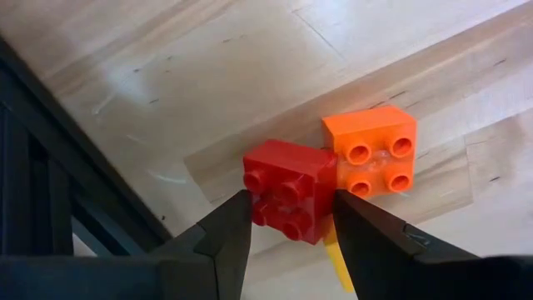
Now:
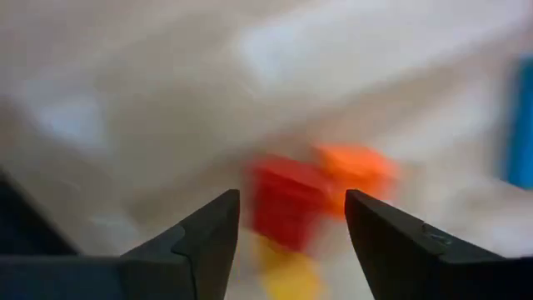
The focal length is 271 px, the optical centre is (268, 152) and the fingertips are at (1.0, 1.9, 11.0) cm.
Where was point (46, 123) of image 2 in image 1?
[112, 82]
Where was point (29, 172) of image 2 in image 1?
[97, 128]
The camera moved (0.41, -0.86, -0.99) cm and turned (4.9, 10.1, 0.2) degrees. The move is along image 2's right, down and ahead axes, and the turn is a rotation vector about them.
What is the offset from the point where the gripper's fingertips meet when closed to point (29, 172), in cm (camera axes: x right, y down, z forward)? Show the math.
Same point in image 1: (97, 128)
Lens distortion: small, but the parallax is too slight for a reliable depth
Depth by eye ≈ 11.3 cm
Right of the camera = (x - centre x) * depth / focal length = (29 - 268) * 11.3 / 271 = -10.0 cm
Down from the camera = (y - centre y) * depth / focal length = (172 - 152) * 11.3 / 271 = 0.8 cm
Offset = (right, down, depth) - fingertips = (-10.0, 0.8, 11.3) - (1.0, 1.9, 11.0) = (-11.0, -1.1, 0.3) cm
Between the fingers? no
